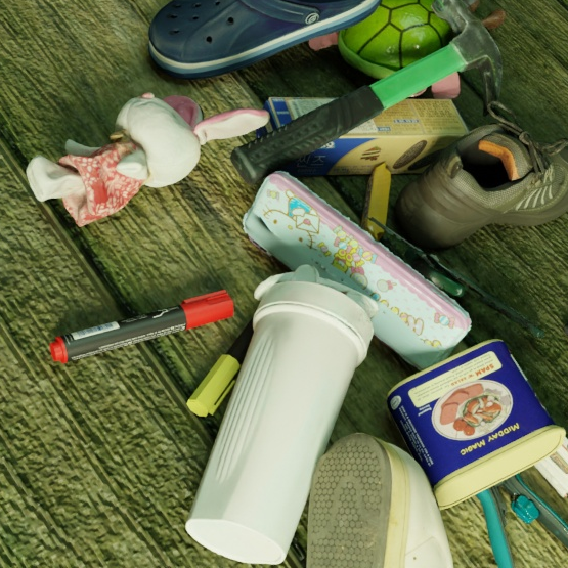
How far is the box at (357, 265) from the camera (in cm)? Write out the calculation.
Edge pixels: (256, 190), (456, 347)
Physical span across the line of sight ≈ 21.9 cm
Span in the image = √((456 − 256)² + (347 − 190)²) = 254 px
Focal length ≈ 940 px
Depth = focal length × physical span ÷ span in the image = 940 × 21.9 ÷ 254 = 81.0 cm
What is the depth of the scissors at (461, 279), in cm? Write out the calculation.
Edge pixels: (382, 229), (544, 336)
Physical span across the line of sight ≈ 16.7 cm
Span in the image = √((544 − 382)² + (336 − 229)²) = 194 px
Depth = focal length × physical span ÷ span in the image = 940 × 16.7 ÷ 194 = 80.9 cm
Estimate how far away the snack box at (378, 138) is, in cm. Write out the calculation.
Edge pixels: (258, 133), (465, 133)
Physical span across the line of sight ≈ 20.6 cm
Span in the image = 465 − 258 = 207 px
Depth = focal length × physical span ÷ span in the image = 940 × 20.6 ÷ 207 = 93.5 cm
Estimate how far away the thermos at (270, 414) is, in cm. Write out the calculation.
Edge pixels: (315, 269), (228, 559)
Physical span across the line of sight ≈ 22.7 cm
Span in the image = √((315 − 228)² + (559 − 269)²) = 303 px
Depth = focal length × physical span ÷ span in the image = 940 × 22.7 ÷ 303 = 70.4 cm
